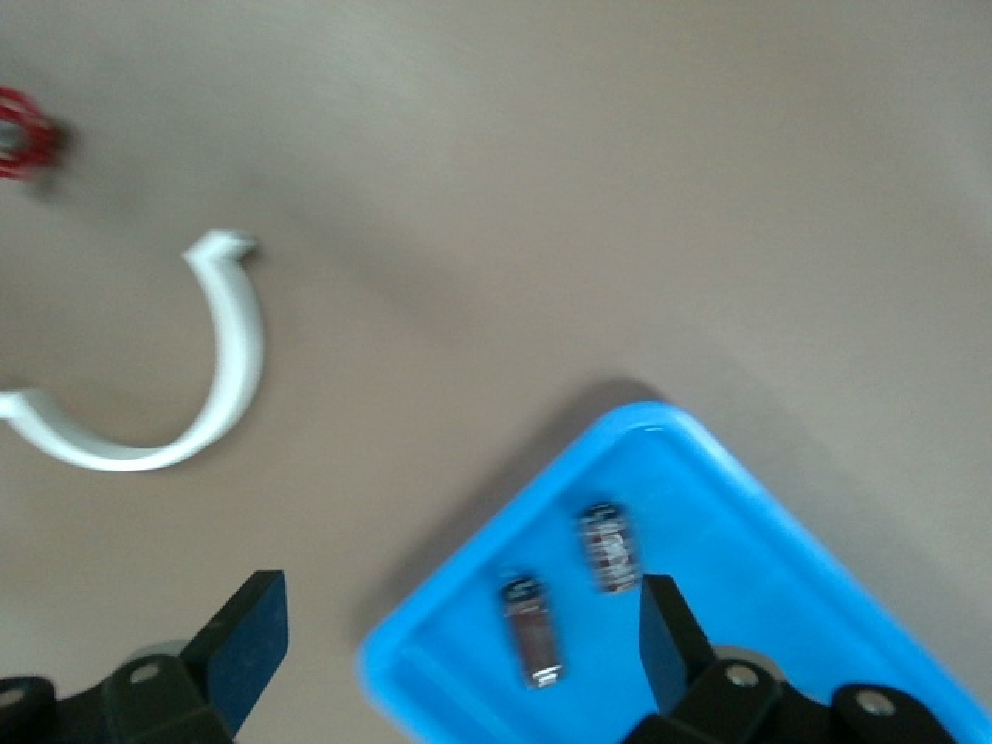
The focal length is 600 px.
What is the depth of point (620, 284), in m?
0.346
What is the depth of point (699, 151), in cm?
32.9
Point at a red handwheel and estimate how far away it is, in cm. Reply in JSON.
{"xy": [28, 135], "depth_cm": 33.4}
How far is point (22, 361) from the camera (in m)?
0.379
